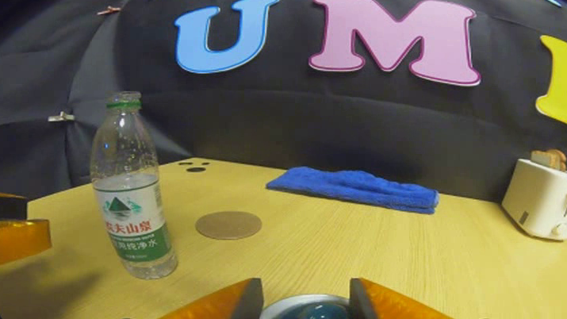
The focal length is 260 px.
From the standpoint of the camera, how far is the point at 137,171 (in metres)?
0.209

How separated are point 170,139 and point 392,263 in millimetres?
893

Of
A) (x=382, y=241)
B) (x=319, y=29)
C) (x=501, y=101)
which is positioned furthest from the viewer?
(x=319, y=29)

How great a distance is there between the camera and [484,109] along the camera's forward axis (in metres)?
0.440

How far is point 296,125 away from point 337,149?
0.130 meters

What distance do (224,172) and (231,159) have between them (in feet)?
0.396

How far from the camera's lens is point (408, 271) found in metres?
0.254

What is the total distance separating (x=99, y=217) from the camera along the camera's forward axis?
0.412 m

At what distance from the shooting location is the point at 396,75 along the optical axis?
52.0 cm

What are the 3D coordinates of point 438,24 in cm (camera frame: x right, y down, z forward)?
(33.8, -37.6, 43.1)

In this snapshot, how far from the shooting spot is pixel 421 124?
0.529 meters

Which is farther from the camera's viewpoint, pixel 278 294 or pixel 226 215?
pixel 226 215

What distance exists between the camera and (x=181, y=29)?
2.417 ft

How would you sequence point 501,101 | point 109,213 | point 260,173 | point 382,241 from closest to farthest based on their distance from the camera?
point 109,213 < point 382,241 < point 501,101 < point 260,173

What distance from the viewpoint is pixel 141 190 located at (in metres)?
0.215

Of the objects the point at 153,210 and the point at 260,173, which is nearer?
the point at 153,210

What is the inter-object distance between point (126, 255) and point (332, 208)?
36.8 cm

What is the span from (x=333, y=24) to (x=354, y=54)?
10.8 centimetres

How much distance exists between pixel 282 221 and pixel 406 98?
0.418 meters

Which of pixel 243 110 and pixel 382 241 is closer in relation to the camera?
pixel 382 241

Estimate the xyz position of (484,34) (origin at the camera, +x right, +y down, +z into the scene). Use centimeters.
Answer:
(44.2, -35.8, 38.2)

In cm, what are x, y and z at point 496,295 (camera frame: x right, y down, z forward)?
(24.7, 17.1, 17.4)

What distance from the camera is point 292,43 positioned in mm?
607
